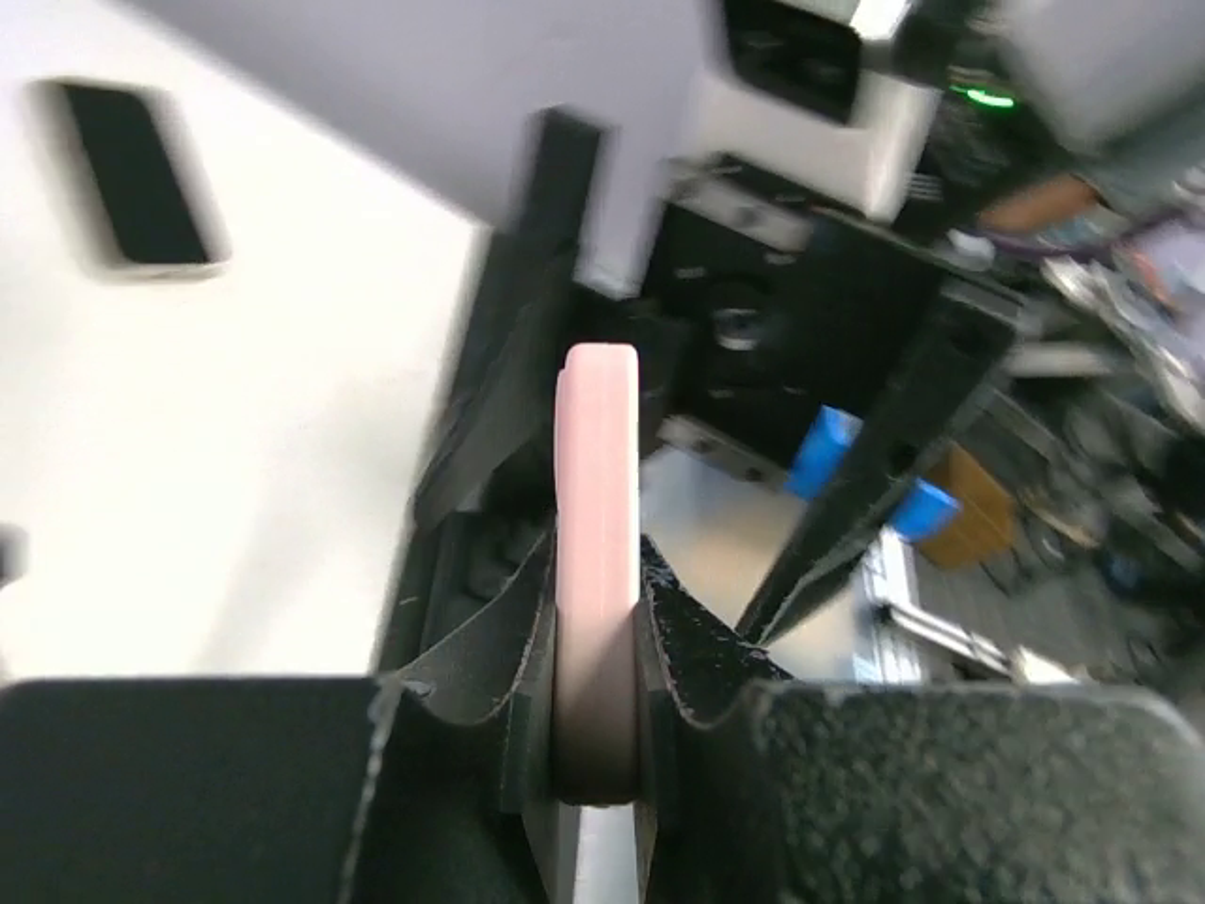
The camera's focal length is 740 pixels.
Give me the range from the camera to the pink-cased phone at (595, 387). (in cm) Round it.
12 centimetres
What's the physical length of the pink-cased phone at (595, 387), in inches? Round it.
3 inches
